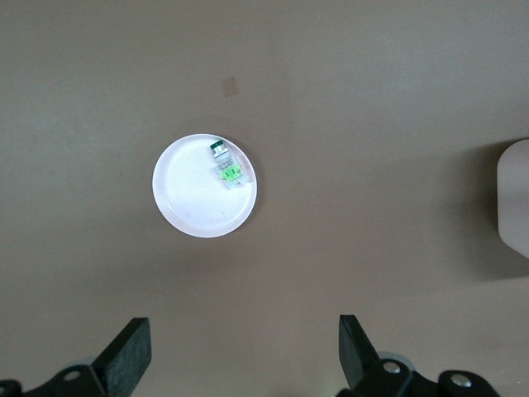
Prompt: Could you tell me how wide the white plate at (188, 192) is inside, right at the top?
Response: 7 inches

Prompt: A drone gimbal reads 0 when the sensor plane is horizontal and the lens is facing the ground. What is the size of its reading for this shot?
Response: 11°

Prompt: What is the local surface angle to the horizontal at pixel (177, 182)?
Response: 2°

